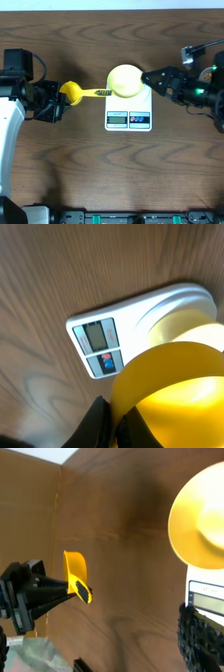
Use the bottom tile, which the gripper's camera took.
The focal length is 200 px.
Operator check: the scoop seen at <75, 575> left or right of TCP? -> left
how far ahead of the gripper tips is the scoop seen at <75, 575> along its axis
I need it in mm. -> 191
